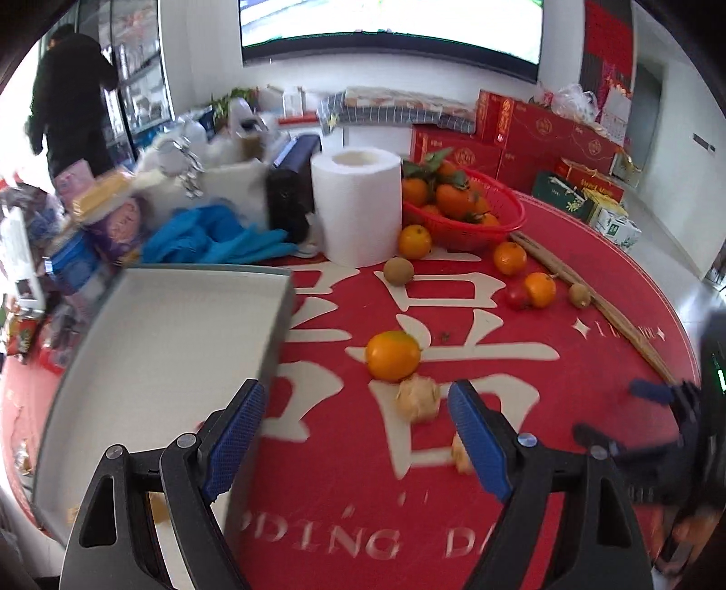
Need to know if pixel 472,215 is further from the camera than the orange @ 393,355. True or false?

true

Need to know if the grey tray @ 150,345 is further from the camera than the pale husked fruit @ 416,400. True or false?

true

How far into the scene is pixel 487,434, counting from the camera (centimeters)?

about 7.3 centimeters

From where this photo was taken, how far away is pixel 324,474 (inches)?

about 5.9 inches

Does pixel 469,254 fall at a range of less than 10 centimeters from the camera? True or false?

false

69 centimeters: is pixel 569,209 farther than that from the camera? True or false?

true

